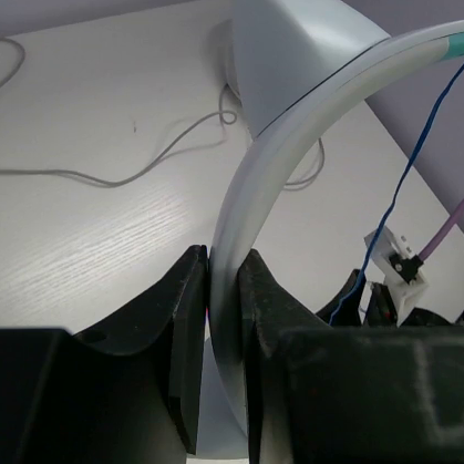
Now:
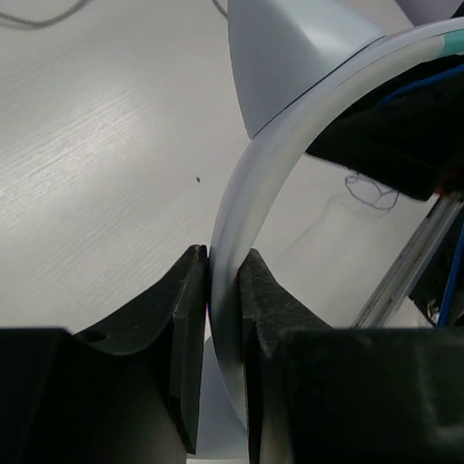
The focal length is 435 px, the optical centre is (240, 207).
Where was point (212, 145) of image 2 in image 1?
hidden
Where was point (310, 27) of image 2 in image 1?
moved
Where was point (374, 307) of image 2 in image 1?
hidden
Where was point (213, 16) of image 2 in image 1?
hidden
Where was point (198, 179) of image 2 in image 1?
hidden
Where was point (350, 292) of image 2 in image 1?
hidden
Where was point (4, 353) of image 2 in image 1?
on the gripper
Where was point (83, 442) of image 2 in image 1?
on the gripper
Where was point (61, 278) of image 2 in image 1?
hidden
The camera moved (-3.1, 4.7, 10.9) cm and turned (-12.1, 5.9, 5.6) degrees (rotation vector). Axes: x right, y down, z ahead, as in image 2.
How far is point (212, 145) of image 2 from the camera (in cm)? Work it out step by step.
Same point in image 1: hidden, so can't triangulate
Estimated depth ≈ 46.0 cm
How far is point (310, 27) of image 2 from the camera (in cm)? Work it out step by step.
Same point in image 1: it moved, so can't triangulate
Estimated depth ≈ 11.6 cm
